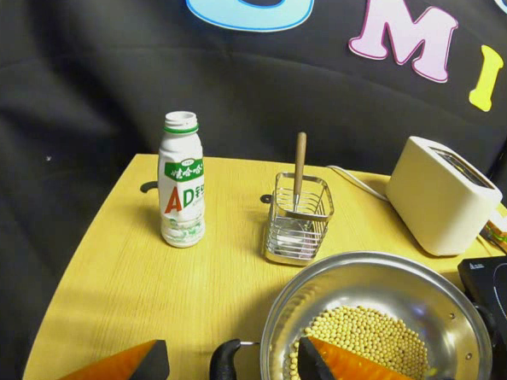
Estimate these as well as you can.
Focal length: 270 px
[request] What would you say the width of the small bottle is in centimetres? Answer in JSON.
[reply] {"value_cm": 5.4}
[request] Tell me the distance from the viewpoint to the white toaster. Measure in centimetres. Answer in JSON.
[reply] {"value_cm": 36.2}
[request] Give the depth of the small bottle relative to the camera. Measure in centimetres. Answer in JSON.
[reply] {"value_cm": 33.1}
